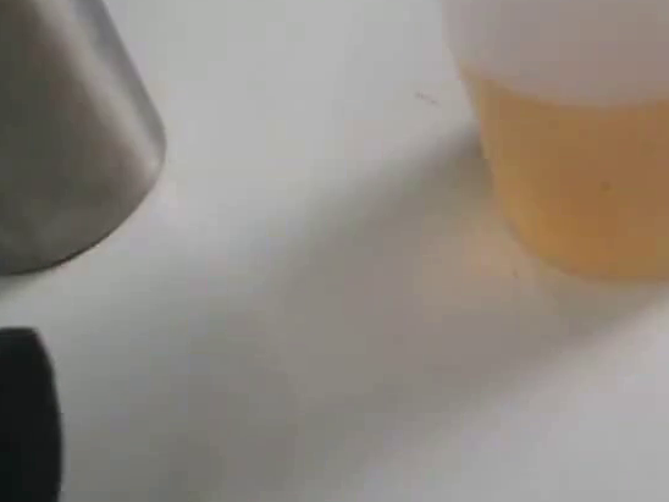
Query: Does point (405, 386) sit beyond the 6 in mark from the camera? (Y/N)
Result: Y
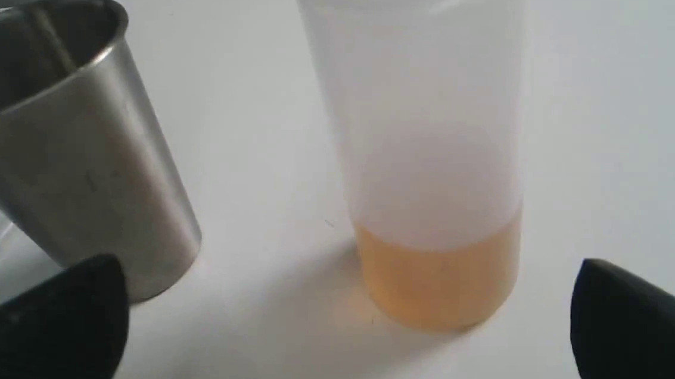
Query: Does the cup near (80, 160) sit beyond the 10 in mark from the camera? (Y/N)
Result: N
